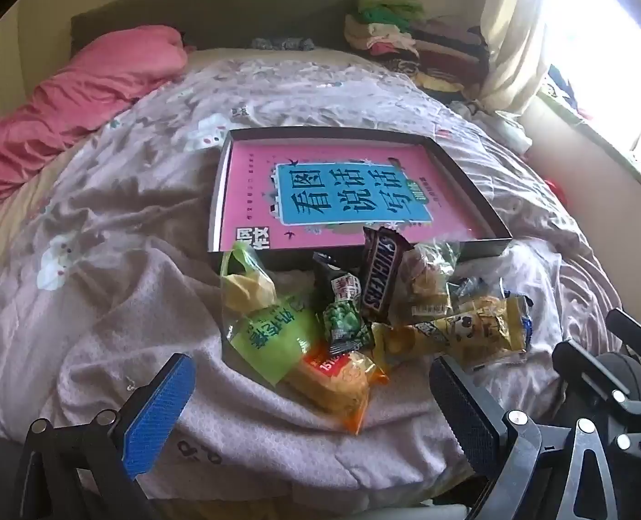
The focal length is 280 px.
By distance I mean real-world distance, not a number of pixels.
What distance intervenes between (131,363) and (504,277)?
1.098 ft

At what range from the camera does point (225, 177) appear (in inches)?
11.95

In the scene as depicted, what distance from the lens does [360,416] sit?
147mm

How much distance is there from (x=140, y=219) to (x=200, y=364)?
0.657ft

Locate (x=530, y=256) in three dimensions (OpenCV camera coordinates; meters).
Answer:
(0.251, -0.009, 0.269)

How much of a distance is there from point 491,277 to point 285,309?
206 mm

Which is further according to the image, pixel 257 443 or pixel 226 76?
pixel 226 76

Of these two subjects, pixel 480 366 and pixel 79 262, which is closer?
pixel 480 366

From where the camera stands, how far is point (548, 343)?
0.631 ft

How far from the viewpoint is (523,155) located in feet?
3.84

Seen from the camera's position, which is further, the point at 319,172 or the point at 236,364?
the point at 319,172

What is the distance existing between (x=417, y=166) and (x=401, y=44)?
1.55m

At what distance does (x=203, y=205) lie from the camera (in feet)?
0.88

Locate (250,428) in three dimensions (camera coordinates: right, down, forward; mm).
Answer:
(-40, 95, 136)

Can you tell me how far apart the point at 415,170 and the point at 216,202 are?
0.871 feet

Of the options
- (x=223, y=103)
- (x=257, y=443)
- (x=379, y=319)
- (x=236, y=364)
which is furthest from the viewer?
(x=223, y=103)

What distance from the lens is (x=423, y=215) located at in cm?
29.7

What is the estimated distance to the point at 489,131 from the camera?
1206 millimetres

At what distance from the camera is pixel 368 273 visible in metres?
0.20

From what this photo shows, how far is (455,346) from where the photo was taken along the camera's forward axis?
171 millimetres

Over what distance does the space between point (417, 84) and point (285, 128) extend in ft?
4.97

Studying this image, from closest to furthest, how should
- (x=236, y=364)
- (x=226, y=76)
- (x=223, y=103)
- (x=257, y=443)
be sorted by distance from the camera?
(x=257, y=443)
(x=236, y=364)
(x=223, y=103)
(x=226, y=76)

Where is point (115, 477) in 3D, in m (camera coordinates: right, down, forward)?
(-0.046, 0.048, 0.035)
